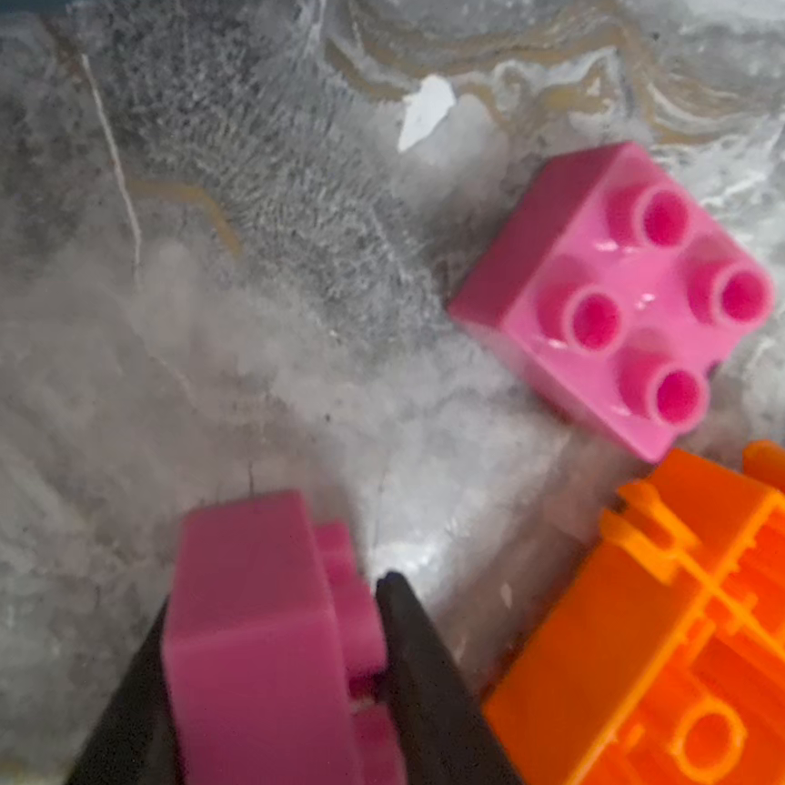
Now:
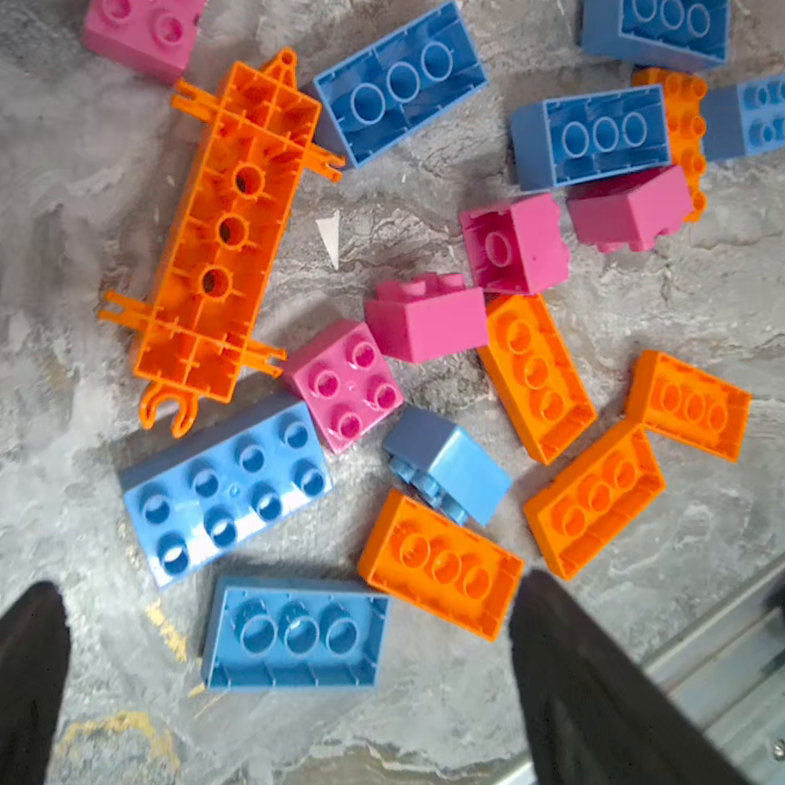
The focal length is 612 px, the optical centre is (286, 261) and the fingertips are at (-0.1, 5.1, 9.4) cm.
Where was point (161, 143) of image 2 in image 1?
[516, 521]
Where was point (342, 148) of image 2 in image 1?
out of view
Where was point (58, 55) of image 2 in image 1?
[398, 313]
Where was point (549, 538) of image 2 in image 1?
out of view
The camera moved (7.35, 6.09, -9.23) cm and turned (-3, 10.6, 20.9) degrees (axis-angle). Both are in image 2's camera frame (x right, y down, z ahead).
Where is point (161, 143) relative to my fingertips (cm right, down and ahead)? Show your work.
In image 1: (516, 521)
Lens distortion: small
With the camera's turn undone = (516, 521) rotated by (3, -10.6, -20.9) degrees = (458, 399)
Disparity in x = 458 − 161 = 297 px
Pixels from centre = 458 − 286 = 172 px
Depth = (focal length × move right − pixels from centre × move ahead) ÷ disparity = (612 × 7.35 − 172 × (-9.23)) ÷ 297 = (4498.2 − (-1587.56)) ÷ 297 = 6085.76 ÷ 297 = 20.5 cm
Right of the camera ≈ -4.2 cm
Down from the camera ≈ -3.7 cm
From the fingertips = (right, down, depth) − fingertips = (-4.2, -3.7, 20.5) − (-0.1, 5.1, 9.4) = (-4.1, -8.8, 11.1) cm
Between the fingers? no
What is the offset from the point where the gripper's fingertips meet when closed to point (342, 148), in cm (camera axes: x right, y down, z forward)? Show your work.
In image 1: out of view, so can't triangulate
Depth by eye ≈ 20.7 cm
Right of the camera ≈ 1.9 cm
Down from the camera ≈ -3.6 cm
From the fingertips = (right, down, depth) − fingertips = (1.9, -3.6, 20.7) − (-0.1, 5.1, 9.4) = (2.0, -8.7, 11.3) cm
Between the fingers? no
